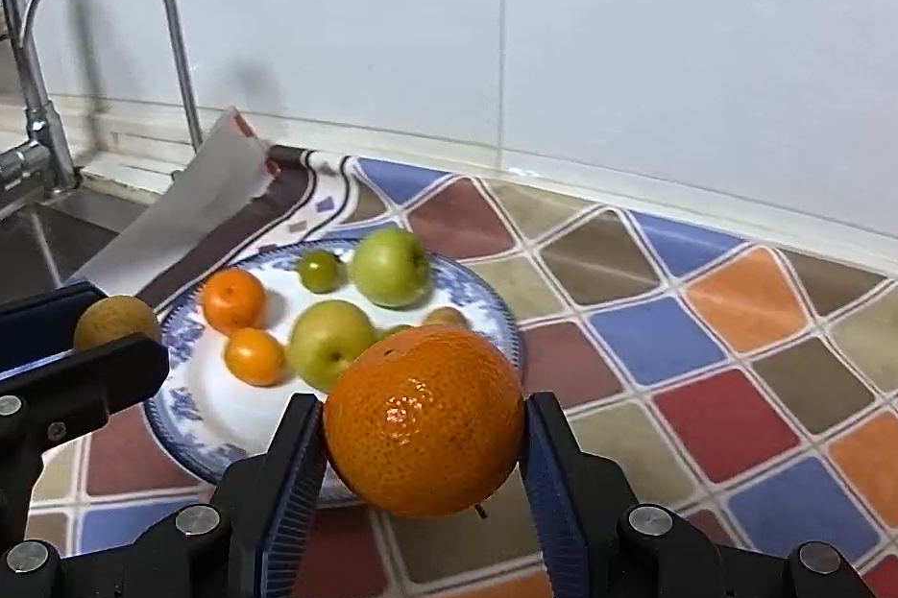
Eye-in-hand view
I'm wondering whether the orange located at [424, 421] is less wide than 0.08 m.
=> yes
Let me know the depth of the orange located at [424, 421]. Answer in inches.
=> Depth: 4.0 in.
